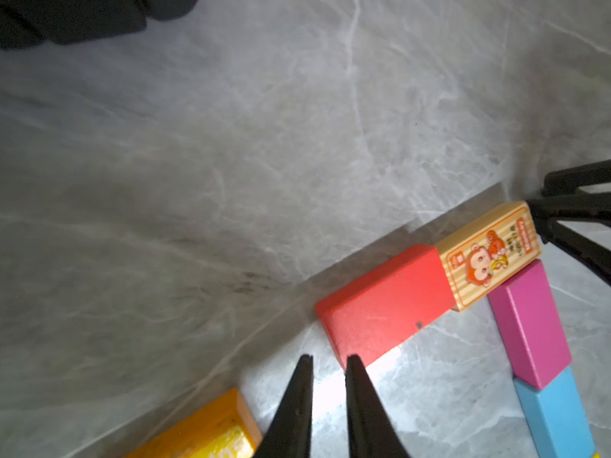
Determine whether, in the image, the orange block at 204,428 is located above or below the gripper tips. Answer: below
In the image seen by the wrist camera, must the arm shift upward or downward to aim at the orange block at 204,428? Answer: down
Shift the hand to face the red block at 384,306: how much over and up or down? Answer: 2.4 centimeters to the right, 0.8 centimeters up
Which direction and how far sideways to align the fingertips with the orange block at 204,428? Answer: 4.5 centimeters to the left
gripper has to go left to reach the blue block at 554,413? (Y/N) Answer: N
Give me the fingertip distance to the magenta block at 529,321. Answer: about 11.3 centimeters
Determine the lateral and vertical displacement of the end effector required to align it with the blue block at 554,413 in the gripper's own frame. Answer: 12.5 centimeters to the right, 6.3 centimeters down
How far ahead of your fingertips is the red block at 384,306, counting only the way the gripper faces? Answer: about 2.3 centimeters
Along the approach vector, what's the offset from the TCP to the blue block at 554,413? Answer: about 2.1 centimeters
